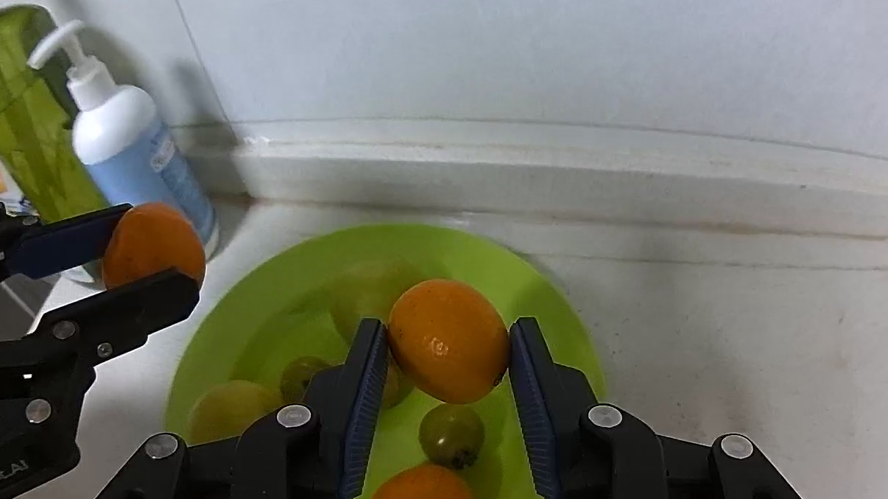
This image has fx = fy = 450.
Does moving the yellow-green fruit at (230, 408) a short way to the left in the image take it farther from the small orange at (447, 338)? yes
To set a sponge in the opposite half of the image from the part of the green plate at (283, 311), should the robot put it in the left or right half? right
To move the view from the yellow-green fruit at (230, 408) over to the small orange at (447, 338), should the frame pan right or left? right
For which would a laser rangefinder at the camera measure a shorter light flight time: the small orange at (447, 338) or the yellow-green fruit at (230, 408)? the small orange
